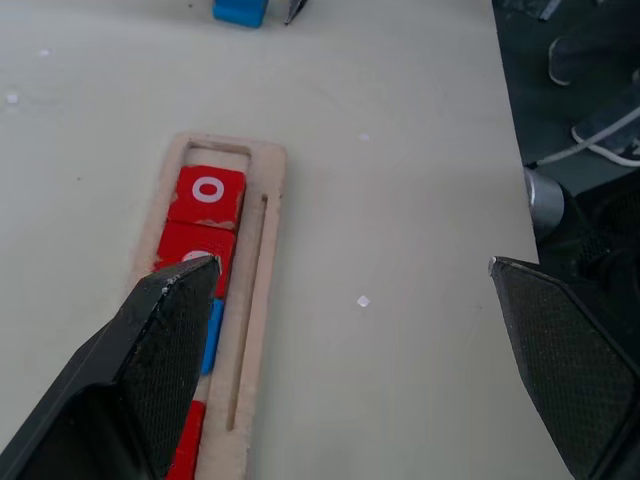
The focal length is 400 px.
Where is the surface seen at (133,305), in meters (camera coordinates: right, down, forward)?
(-0.033, 0.011, 0.070)

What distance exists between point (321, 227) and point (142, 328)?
13.6 centimetres

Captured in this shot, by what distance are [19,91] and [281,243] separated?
0.158 m

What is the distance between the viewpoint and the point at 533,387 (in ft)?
0.270

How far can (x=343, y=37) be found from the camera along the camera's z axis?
0.254 meters

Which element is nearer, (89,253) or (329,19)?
(89,253)

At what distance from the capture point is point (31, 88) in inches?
7.99

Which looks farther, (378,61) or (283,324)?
(378,61)

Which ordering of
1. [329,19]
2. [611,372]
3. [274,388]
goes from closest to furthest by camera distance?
1. [611,372]
2. [274,388]
3. [329,19]

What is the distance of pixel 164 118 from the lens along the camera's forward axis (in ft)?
0.684

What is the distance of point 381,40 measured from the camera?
0.259 metres

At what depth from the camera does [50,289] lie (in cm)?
16.5

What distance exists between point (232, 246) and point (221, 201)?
0.91 inches

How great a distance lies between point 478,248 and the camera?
20.3cm

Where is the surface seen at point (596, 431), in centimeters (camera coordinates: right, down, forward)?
(4.5, 3.1, 6.3)

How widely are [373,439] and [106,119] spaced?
20.0cm

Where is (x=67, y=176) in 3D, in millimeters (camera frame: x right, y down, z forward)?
(-121, -31, 187)

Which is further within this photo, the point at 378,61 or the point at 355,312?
the point at 378,61

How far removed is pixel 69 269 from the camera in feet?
0.557

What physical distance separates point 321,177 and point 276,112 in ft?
0.156

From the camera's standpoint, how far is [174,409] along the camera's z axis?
7.3cm

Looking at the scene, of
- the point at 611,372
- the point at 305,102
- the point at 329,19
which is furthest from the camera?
the point at 329,19
